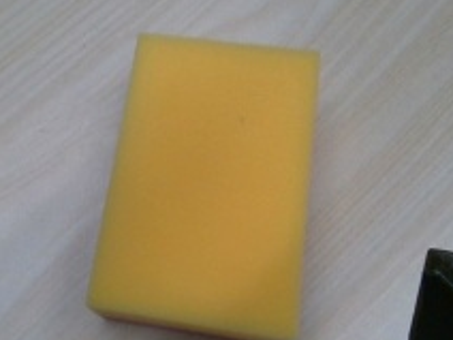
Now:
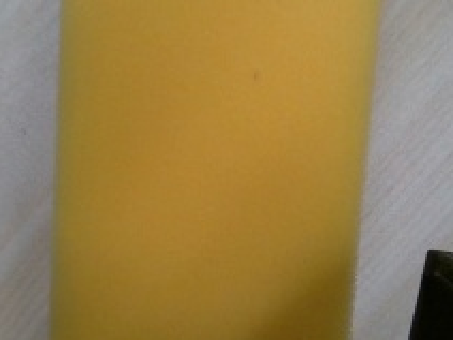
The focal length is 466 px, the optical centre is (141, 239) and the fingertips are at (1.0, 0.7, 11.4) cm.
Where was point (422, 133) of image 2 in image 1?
[360, 183]
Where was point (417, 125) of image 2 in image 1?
[357, 178]
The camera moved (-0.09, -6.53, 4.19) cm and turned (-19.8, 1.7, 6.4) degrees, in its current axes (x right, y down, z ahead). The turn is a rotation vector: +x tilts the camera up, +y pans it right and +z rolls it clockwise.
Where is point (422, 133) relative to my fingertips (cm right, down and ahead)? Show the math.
In image 1: (360, 183)
Lens distortion: small
Corrected for the turn = (360, 183) rotated by (19.8, -1.7, -6.4) degrees = (350, -20)
Disparity in y = -20 - 133 = -153 px
Pixels from centre = -20 - 239 = -259 px
Depth = (focal length * move down - pixels from centre * move ahead) / disparity = (466 * (-6.53) - (-259) * 4.19) / (-153) = (-3042.98 - (-1085.21)) / (-153) = -1957.77 / (-153) = 12.8 cm
Right of the camera = (x - centre x) * depth / focal length = (422 - 141) * 12.8 / 466 = 7.7 cm
Down from the camera = (y - centre y) * depth / focal length = (133 - 239) * 12.8 / 466 = -2.9 cm
From the fingertips = (right, down, depth) - fingertips = (7.7, -2.9, 12.8) - (1.0, 0.7, 11.4) = (6.7, -3.6, 1.4) cm
Would closing now pinch that exact spot? no
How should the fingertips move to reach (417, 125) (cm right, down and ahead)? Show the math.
In image 1: (357, 178)
Lens distortion: small
Corrected for the turn = (357, 178) rotated by (19.8, -1.7, -6.4) degrees = (347, -26)
Disparity in y = -26 - 125 = -151 px
Pixels from centre = -26 - 239 = -265 px
Depth = (focal length * move down - pixels from centre * move ahead) / disparity = (466 * (-6.53) - (-265) * 4.19) / (-151) = (-3042.98 - (-1110.35)) / (-151) = -1932.63 / (-151) = 12.8 cm
Right of the camera = (x - centre x) * depth / focal length = (417 - 141) * 12.8 / 466 = 7.6 cm
Down from the camera = (y - centre y) * depth / focal length = (125 - 239) * 12.8 / 466 = -3.1 cm
From the fingertips = (right, down, depth) - fingertips = (7.6, -3.1, 12.8) - (1.0, 0.7, 11.4) = (6.6, -3.8, 1.4) cm
Would closing now pinch that exact spot? no
